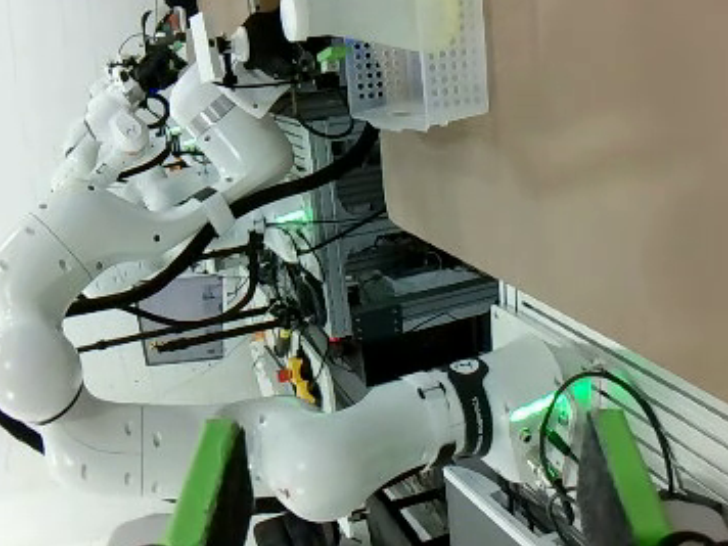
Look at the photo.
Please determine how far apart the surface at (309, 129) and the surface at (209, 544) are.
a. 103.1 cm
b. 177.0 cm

b

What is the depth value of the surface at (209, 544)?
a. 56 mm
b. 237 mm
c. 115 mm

c

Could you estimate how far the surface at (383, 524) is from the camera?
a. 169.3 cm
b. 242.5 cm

b

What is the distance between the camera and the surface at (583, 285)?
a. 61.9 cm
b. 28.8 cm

a

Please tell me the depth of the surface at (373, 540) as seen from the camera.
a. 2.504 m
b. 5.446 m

a

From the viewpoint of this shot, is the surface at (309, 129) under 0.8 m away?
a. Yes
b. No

b

